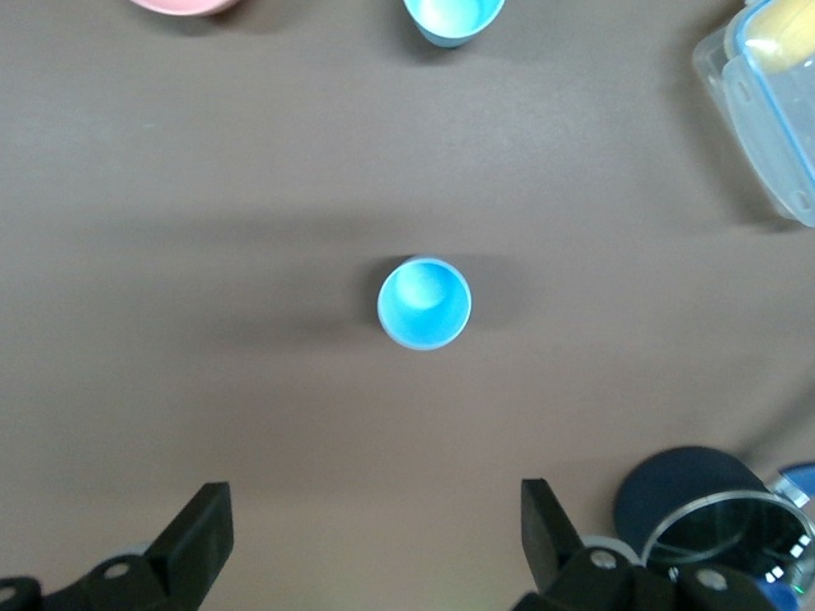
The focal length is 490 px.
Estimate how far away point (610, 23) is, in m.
0.41
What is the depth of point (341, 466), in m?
0.54
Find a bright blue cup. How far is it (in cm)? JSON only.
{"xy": [425, 299], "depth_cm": 47.6}
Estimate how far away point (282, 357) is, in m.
0.51
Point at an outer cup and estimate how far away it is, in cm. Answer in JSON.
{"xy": [689, 505], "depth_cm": 46.0}
